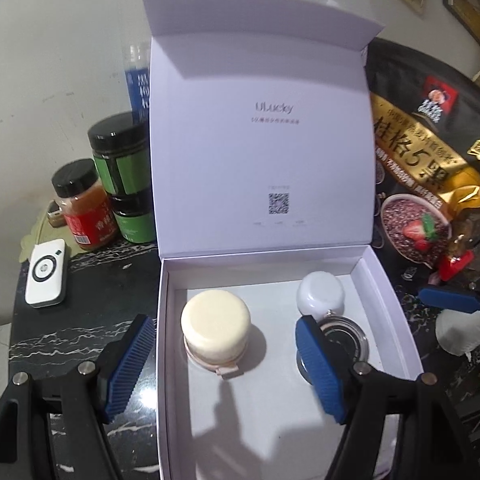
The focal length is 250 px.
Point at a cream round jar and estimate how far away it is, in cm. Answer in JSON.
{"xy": [216, 325], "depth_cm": 17.5}
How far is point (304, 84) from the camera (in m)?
0.19
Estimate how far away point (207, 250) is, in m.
0.23
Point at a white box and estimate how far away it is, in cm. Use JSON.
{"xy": [167, 395], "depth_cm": 17.4}
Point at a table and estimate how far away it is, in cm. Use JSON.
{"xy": [72, 335], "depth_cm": 23.0}
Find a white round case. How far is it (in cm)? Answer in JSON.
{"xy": [321, 292], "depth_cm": 22.7}
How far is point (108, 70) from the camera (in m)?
0.25
